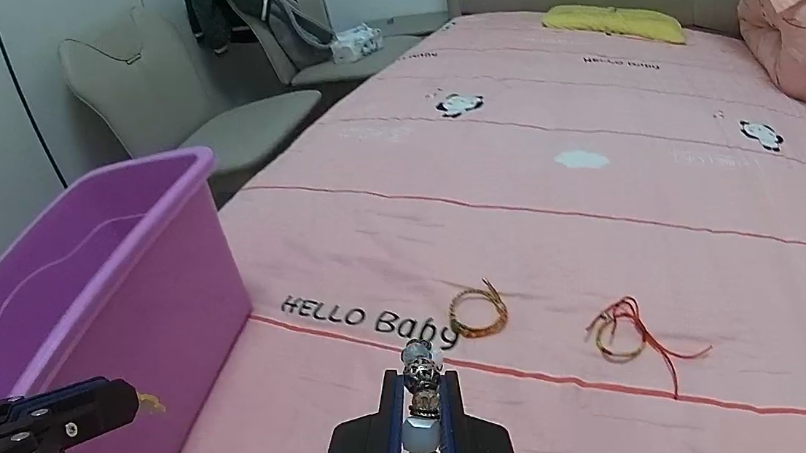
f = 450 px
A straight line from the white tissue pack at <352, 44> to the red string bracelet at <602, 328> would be 48in long.
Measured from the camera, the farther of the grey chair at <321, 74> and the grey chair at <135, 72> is the grey chair at <321, 74>.
